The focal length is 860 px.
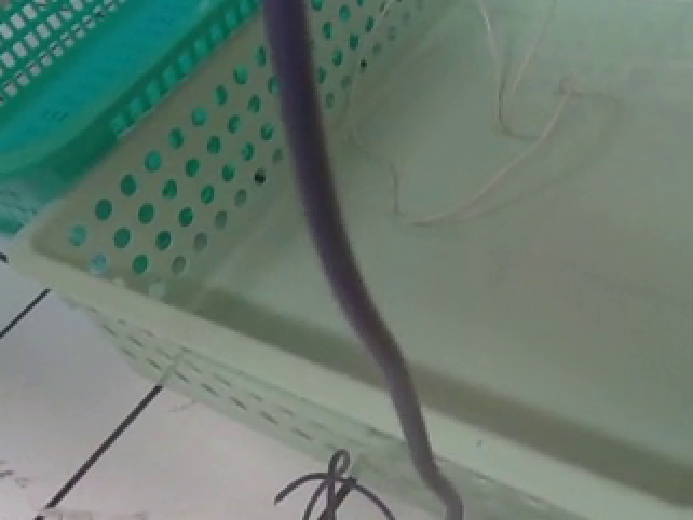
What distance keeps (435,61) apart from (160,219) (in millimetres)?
187

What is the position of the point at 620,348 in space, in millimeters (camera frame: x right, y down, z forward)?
(98, 32, 303)

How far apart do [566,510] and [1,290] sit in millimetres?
330

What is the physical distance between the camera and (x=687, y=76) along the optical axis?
1.303 ft

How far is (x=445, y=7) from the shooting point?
486 mm

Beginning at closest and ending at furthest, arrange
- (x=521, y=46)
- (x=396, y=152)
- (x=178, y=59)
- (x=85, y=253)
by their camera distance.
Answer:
(x=85, y=253) < (x=178, y=59) < (x=396, y=152) < (x=521, y=46)

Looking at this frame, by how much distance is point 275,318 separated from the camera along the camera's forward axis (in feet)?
1.176

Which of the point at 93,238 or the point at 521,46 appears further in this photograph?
the point at 521,46

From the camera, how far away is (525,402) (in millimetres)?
298

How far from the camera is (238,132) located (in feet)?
1.236

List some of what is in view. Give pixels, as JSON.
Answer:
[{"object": "greyish-violet strand", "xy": [307, 130]}]

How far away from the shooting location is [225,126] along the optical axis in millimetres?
370

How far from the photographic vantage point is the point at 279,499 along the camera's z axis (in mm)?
298

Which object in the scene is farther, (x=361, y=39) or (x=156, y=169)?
(x=361, y=39)

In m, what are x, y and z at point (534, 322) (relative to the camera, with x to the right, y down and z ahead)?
(0.071, 0.024, 0.322)

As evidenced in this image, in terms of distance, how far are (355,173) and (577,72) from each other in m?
0.122

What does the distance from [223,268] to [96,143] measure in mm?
88

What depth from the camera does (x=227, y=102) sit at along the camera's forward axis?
368 millimetres
